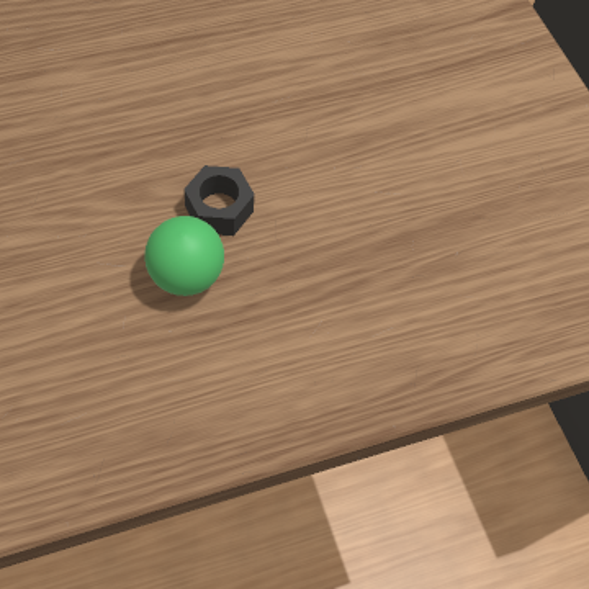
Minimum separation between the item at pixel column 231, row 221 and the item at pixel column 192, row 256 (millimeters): 8
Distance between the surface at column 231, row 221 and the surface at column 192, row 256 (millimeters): 53
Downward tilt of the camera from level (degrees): 62
